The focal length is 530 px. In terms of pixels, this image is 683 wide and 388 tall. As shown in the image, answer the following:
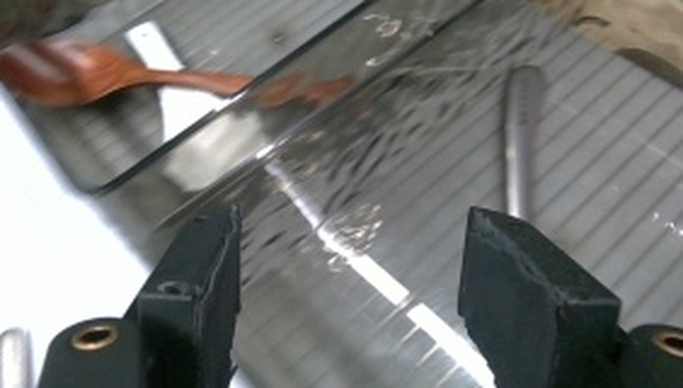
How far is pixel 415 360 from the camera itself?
0.666 feet

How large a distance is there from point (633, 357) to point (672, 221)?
195 mm

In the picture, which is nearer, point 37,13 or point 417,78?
point 417,78

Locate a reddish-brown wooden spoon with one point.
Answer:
[93,73]

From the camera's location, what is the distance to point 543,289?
74 millimetres

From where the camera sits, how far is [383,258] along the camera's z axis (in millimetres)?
224

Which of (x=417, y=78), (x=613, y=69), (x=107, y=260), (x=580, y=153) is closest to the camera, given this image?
(x=417, y=78)

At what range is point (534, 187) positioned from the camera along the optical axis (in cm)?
24.0

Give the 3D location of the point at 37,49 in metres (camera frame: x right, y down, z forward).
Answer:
(-0.150, -0.071, 0.250)

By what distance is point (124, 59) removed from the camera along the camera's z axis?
0.848 ft

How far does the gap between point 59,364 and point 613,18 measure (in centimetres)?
29.9

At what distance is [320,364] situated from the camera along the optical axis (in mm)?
203

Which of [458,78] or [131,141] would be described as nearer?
[458,78]

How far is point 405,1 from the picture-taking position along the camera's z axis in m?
0.211

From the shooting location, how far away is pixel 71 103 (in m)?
0.249

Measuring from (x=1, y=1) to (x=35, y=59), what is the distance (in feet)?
0.145

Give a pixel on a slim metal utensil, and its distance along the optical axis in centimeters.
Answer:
(519,127), 25.0 centimeters

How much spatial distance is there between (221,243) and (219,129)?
0.318ft

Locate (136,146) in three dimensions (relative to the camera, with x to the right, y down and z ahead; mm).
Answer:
(-102, -23, 255)
